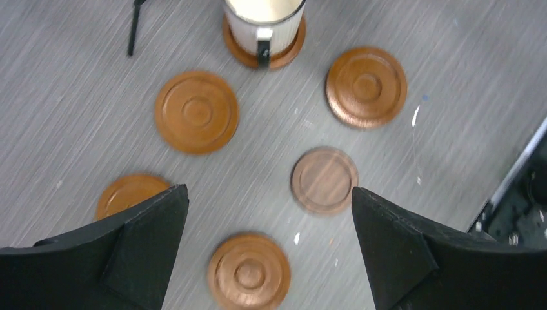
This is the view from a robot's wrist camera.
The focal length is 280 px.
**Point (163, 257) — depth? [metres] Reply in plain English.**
Measured from the camera, point (163, 257) is 0.117 metres away.

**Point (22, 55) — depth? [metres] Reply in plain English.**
Measured from the camera, point (22, 55) is 0.361 metres away.

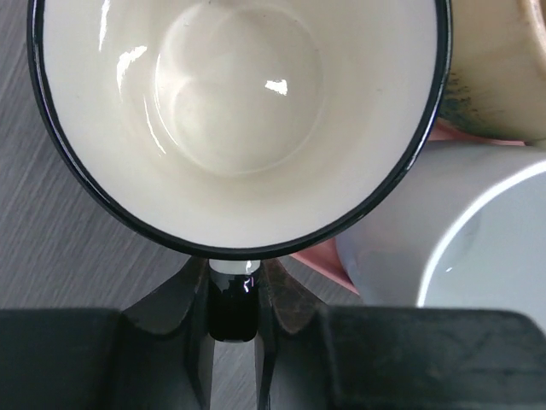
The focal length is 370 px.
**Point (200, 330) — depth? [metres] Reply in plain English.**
Measured from the camera, point (200, 330) is 0.080 metres away.

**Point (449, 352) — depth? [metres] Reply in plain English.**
Measured from the camera, point (449, 352) is 0.033 metres away.

